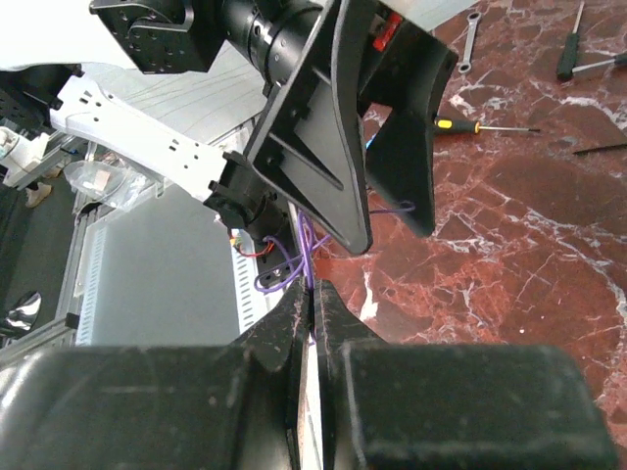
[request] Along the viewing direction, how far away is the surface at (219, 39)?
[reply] Approx. 0.278 m
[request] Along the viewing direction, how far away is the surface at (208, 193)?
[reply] Approx. 0.483 m
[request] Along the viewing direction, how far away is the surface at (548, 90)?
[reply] Approx. 0.508 m
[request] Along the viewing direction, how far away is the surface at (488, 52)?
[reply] Approx. 0.591 m
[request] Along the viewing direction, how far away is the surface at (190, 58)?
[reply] Approx. 0.269 m
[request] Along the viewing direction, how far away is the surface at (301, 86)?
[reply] Approx. 0.184 m
